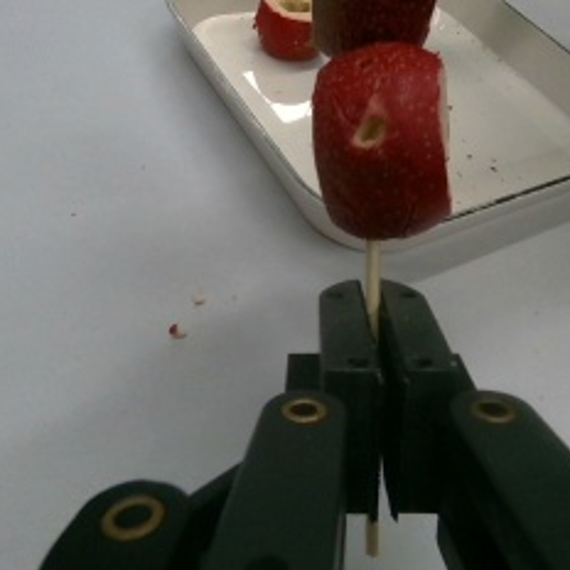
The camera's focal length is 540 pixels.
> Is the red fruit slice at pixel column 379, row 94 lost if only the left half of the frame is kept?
yes
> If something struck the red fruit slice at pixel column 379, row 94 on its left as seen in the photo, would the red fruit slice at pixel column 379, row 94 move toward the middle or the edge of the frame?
the edge
